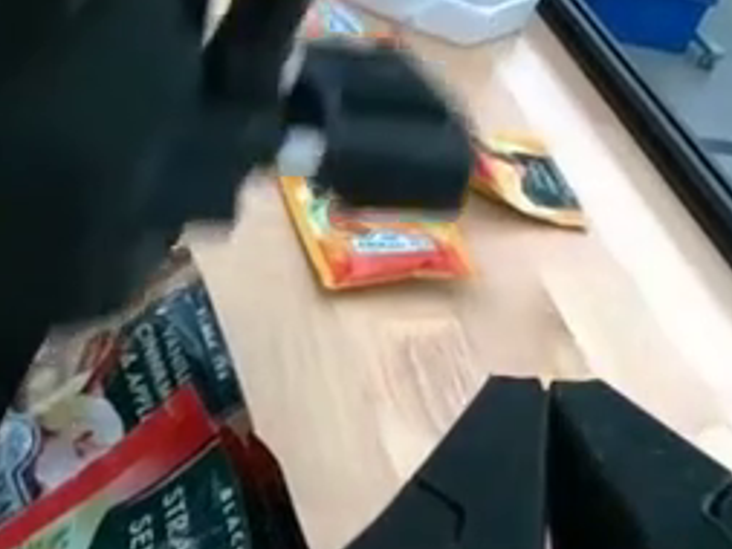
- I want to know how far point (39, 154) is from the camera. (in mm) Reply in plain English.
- Along the camera's viewing axis, point (39, 154) is 105 millimetres out.
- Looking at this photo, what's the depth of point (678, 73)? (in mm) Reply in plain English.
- The z-distance from the camera to point (678, 73) is 2693 millimetres.
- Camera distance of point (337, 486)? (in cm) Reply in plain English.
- Relative to the camera, point (337, 486) sits at a depth of 28.0 centimetres.
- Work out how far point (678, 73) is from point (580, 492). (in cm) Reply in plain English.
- The straight-line distance between point (678, 73) and point (580, 492) is 283.6 centimetres.
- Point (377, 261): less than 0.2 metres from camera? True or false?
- False.
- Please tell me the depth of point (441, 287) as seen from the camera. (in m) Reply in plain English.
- The distance from the camera to point (441, 287) is 0.360 metres.
